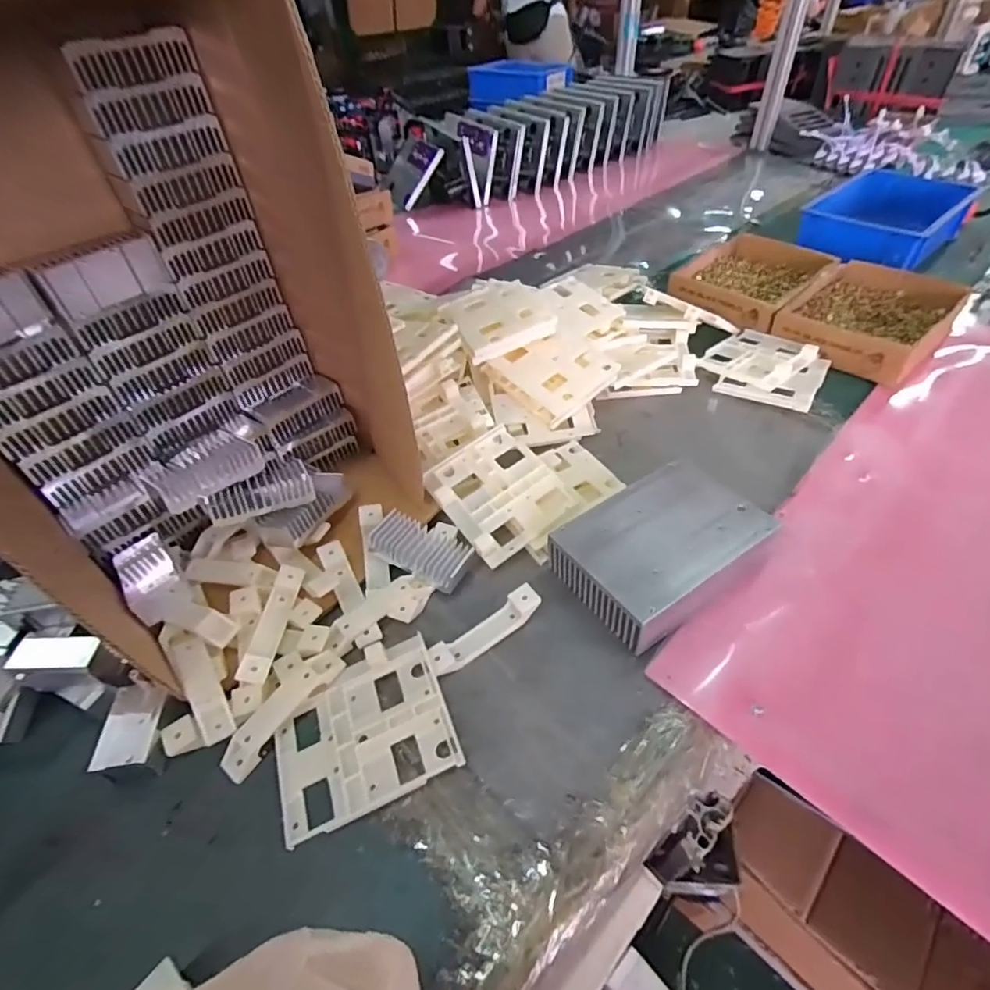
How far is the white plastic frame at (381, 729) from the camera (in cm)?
39.9
